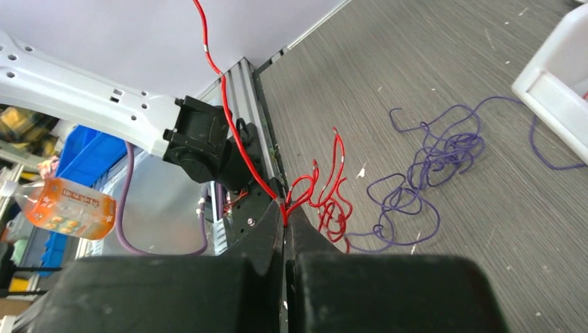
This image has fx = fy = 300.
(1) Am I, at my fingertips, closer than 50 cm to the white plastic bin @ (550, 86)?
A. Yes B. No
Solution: A. Yes
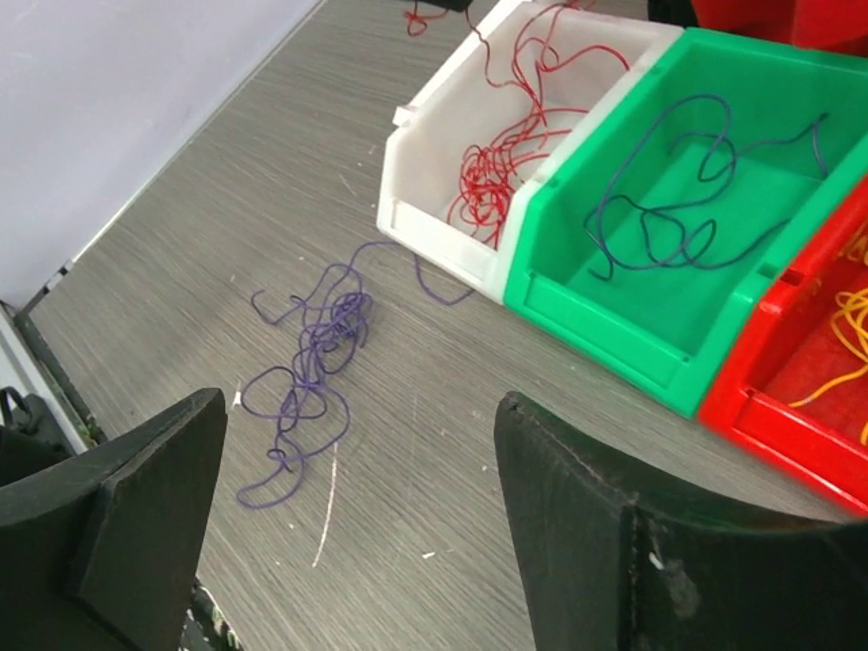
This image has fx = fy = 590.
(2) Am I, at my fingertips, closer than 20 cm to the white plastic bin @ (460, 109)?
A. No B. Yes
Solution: A. No
